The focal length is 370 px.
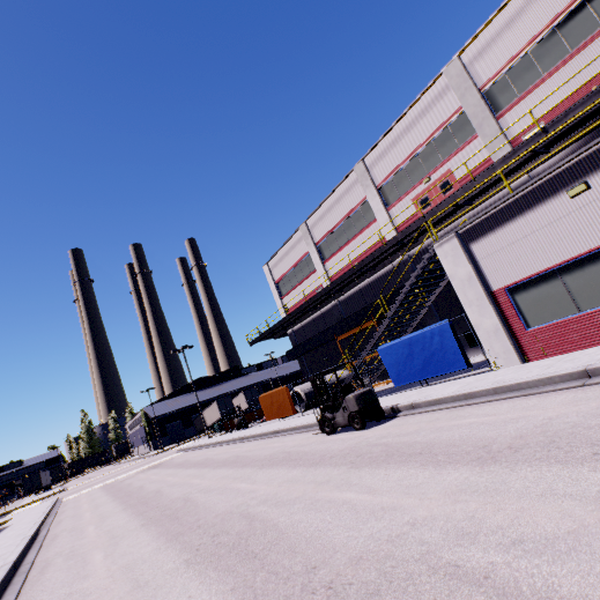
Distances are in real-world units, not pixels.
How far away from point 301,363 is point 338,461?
28.2 metres

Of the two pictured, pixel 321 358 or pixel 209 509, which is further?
pixel 321 358

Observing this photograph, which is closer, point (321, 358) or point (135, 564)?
point (135, 564)

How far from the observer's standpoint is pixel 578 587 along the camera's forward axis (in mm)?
2774

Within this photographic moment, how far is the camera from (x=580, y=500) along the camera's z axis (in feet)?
12.8

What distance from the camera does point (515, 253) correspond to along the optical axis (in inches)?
486

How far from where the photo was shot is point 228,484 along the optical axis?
437 inches

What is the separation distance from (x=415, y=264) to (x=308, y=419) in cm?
1233

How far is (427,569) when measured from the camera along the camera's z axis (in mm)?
3576

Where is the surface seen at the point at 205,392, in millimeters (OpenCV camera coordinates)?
(-18584, 17963, 70430)

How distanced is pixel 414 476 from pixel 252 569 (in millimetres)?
2935

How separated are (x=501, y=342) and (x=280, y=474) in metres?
8.52

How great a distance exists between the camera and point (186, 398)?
224ft

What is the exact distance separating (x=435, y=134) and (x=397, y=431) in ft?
61.2

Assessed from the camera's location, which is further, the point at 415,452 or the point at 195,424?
the point at 195,424

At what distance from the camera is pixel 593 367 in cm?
823

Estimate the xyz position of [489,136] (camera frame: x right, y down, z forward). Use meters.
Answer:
(9.62, -8.34, 19.80)

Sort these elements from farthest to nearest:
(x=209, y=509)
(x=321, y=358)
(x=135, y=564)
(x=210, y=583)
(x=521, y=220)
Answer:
(x=321, y=358)
(x=521, y=220)
(x=209, y=509)
(x=135, y=564)
(x=210, y=583)

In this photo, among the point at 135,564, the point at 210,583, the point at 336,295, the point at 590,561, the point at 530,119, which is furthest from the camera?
the point at 336,295

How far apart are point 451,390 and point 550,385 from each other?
11.3 ft

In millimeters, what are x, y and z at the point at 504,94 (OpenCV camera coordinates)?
(10056, -10192, 19246)

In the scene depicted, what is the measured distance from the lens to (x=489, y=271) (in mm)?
13067

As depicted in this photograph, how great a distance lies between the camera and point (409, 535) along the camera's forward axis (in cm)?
432
